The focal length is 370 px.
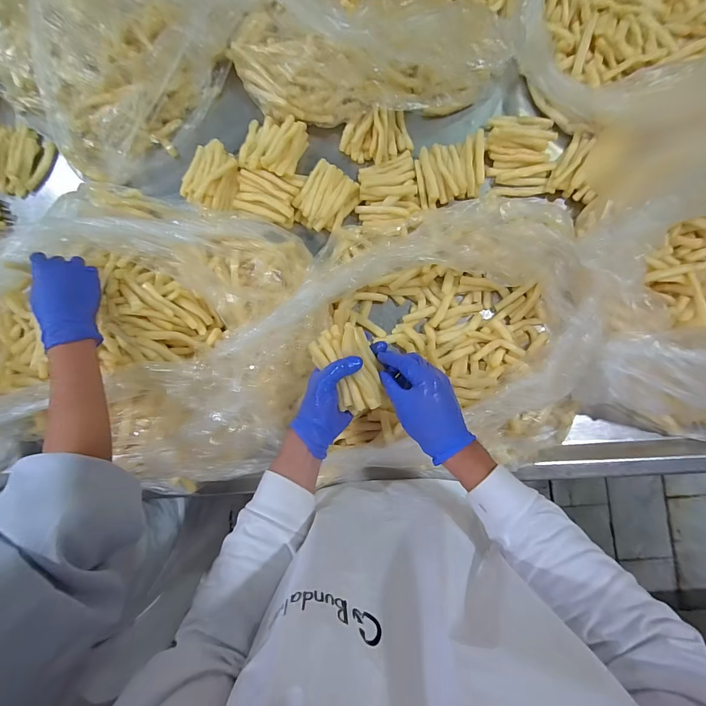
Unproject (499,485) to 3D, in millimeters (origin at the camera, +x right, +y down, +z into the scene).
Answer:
(156, 141, 389)

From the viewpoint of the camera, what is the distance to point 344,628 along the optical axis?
27.1cm

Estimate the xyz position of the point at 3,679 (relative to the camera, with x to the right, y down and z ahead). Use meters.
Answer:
(-0.279, 0.261, 0.292)

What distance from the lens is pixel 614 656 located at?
0.310 meters

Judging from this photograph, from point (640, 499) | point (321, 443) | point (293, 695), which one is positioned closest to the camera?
point (293, 695)

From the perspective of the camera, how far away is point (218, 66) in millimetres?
681

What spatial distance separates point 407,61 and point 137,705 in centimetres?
83.3

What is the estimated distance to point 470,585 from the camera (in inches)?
12.83

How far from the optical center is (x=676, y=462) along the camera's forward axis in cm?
58.2

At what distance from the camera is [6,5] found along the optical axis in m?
0.635

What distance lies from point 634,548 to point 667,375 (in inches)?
51.71

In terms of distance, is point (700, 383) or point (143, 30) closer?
point (700, 383)

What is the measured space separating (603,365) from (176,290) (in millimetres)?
642

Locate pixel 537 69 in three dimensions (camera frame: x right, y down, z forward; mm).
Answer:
(306, -470, 606)

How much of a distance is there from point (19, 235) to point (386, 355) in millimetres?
626

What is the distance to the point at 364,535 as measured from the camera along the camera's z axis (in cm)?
41.2

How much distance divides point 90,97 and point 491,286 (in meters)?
0.755

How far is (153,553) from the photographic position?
1.968 ft

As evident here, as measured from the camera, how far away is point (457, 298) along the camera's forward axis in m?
0.632

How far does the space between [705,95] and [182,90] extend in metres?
0.810

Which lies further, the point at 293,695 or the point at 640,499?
the point at 640,499

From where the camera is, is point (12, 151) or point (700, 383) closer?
point (700, 383)

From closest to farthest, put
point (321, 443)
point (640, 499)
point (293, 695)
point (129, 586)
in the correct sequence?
point (293, 695), point (321, 443), point (129, 586), point (640, 499)
